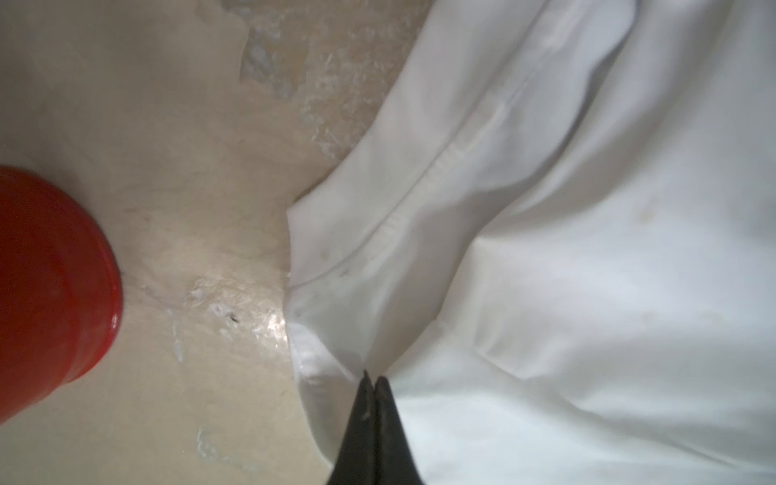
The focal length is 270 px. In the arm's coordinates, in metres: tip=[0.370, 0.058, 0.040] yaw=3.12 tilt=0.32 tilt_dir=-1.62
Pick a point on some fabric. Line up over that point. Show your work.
Fabric: at (567, 251)
Going straight down, the gripper lands at: (371, 347)
Error right in the picture ≈ 0.062 m
Error up in the picture ≈ 0.046 m
Picture right, in the arm's axes = (cos(yaw), sin(yaw)) = (cos(3.12), sin(3.12)) = (-1.000, 0.022)
Picture up, in the arm's axes = (-sin(yaw), cos(yaw)) = (-0.022, -1.000)
Move = error right × picture right + error up × picture up = 0.062 × (-1.000, 0.022) + 0.046 × (-0.022, -1.000) = (-0.063, -0.045) m
New position = tip + move = (0.370, 0.058) + (-0.063, -0.045) = (0.307, 0.013) m
Distance to move = √((-0.063)² + (-0.045)²) = 0.077 m
Lined up to begin with (within 0.02 m)? 0.077 ≥ 0.02, so no
